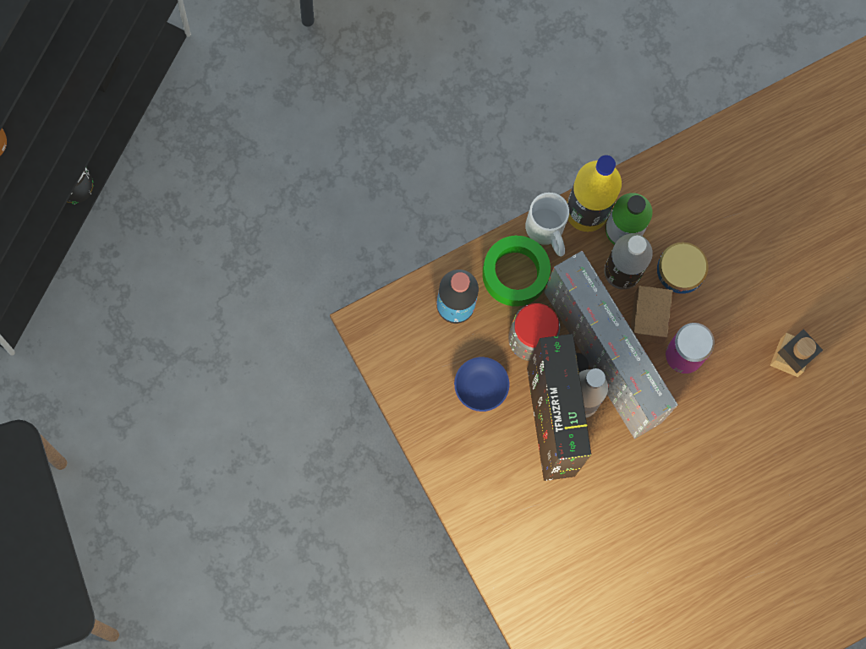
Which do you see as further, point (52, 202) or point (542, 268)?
point (52, 202)

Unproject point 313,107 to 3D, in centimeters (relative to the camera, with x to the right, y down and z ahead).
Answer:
(-26.3, -47.6, 472.7)

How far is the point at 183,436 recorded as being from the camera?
4.577 metres

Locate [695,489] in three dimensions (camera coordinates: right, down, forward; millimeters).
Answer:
(445, 280, 3651)

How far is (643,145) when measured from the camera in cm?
473.3

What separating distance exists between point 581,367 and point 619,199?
0.294 metres

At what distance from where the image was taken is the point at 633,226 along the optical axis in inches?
141.71

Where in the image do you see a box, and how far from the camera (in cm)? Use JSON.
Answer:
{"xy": [609, 345], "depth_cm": 349.2}

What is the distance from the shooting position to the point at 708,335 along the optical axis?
3578 mm

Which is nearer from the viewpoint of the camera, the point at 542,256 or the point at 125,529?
the point at 542,256

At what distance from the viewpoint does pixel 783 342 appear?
3.652 meters

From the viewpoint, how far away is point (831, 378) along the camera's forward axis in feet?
12.124

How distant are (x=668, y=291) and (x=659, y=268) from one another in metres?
0.058

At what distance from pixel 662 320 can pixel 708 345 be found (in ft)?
0.340

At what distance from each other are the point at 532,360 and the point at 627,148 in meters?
1.270

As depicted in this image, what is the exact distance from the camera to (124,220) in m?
4.665

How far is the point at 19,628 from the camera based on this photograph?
403.4 centimetres
